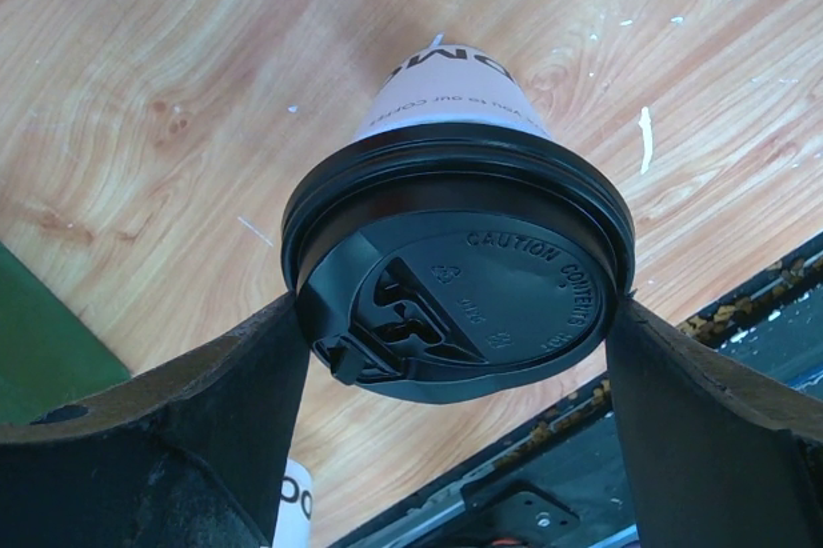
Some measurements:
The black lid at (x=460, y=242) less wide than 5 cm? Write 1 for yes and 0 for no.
0

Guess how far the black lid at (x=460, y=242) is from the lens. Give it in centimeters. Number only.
11.8

